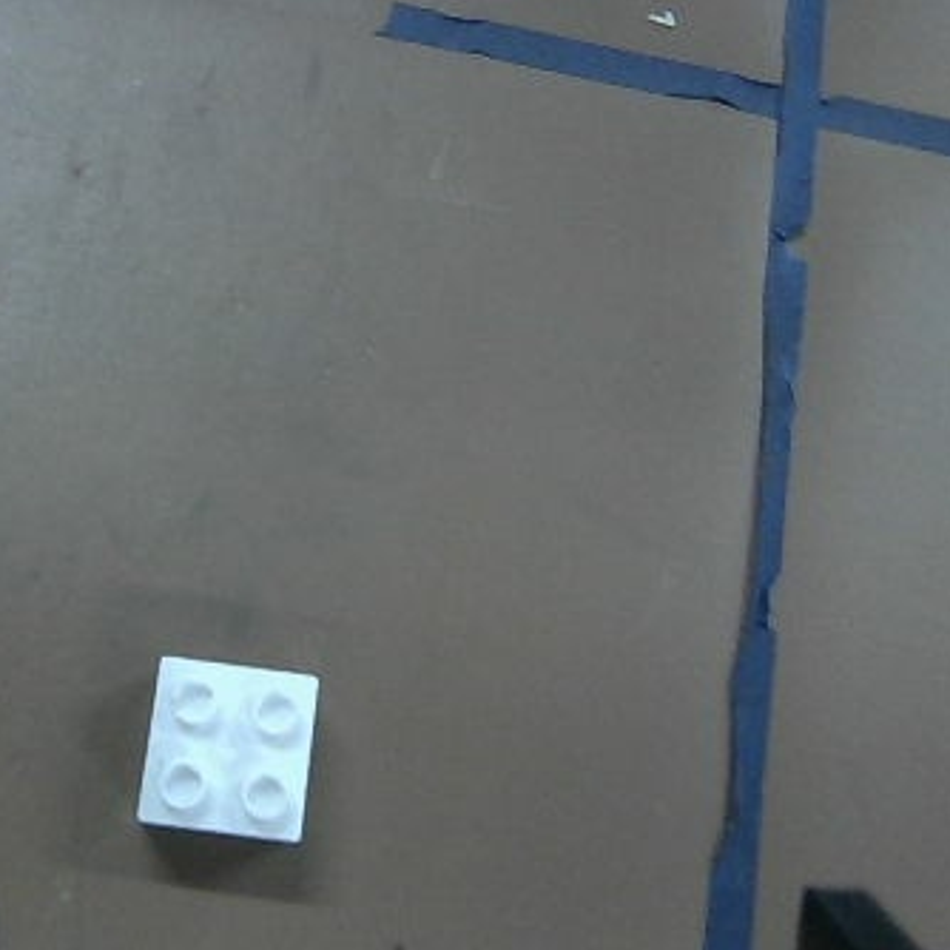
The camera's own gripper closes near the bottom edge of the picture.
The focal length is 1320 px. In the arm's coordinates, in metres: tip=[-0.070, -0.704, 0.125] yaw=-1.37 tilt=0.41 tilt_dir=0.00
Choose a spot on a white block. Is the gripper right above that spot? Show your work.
White block: pixel (231, 723)
Spot straight below the gripper: (305, 899)
Offset right in the image: about -0.016 m
Offset up in the image: about 0.033 m
Image right, in the arm's axes = (cos(yaw), sin(yaw)) = (cos(-1.37), sin(-1.37)) = (0.199, -0.980)
Image up, in the arm's axes = (-sin(yaw), cos(yaw)) = (0.980, 0.199)
Move = offset right * image right + offset up * image up = -0.016 * (0.199, -0.980) + 0.033 * (0.980, 0.199) = (0.029, 0.022) m
New position = tip + move = (-0.070, -0.704) + (0.029, 0.022) = (-0.041, -0.682) m
Length of the move = sqrt(0.029^2 + 0.022^2) = 0.036 m
Lined up (within 0.02 m)? 0.036 >= 0.02, so no
